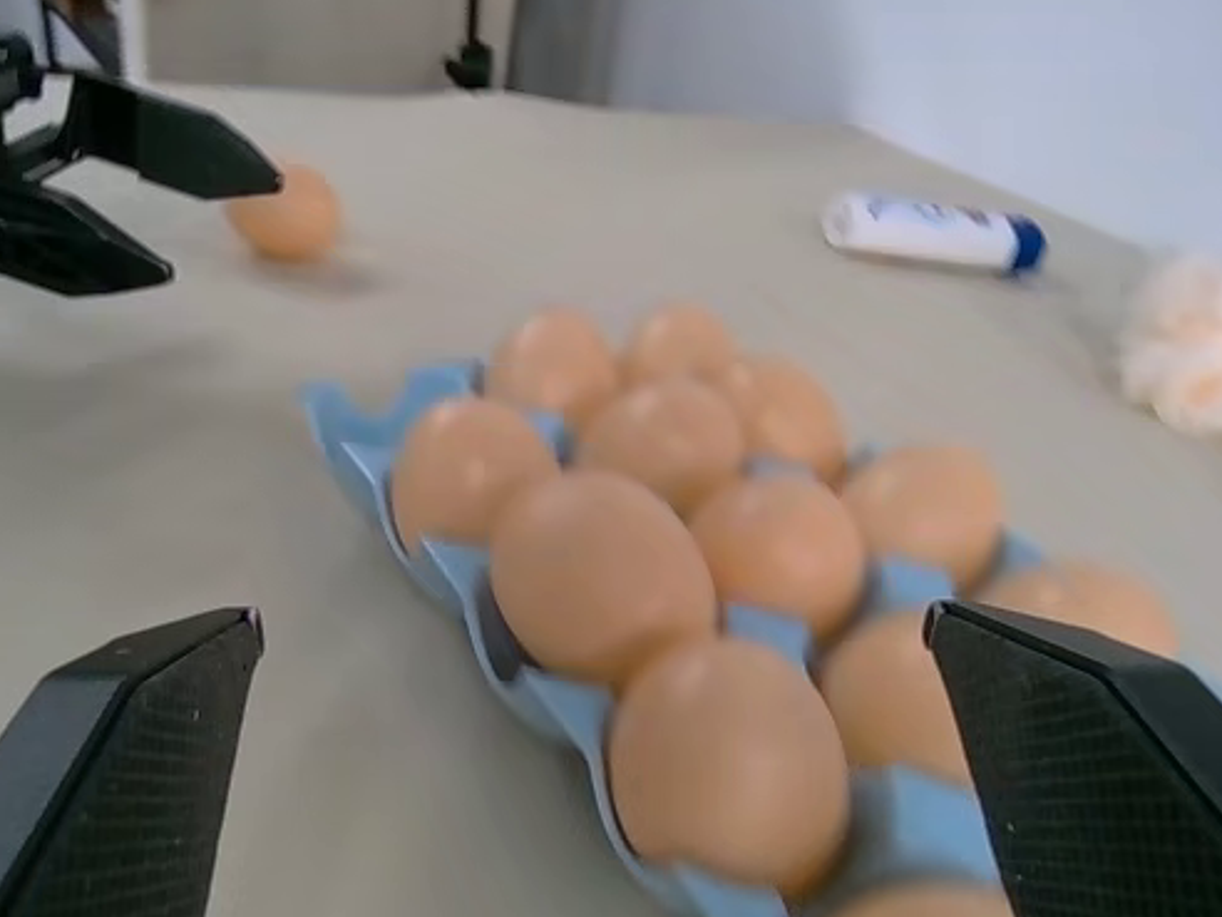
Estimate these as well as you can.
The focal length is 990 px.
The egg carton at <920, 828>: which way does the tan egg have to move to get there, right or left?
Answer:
right
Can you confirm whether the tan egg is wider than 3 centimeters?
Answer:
yes
